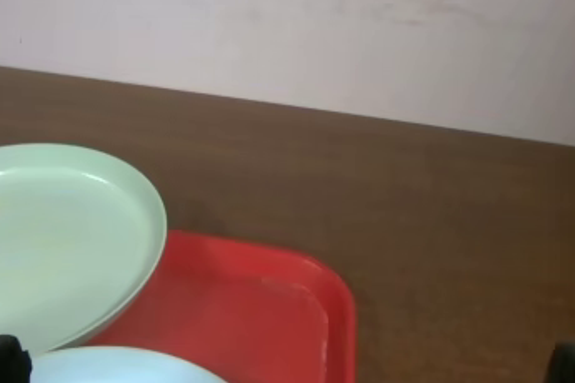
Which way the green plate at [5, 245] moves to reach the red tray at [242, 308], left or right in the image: right.
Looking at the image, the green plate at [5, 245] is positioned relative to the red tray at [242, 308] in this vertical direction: up.
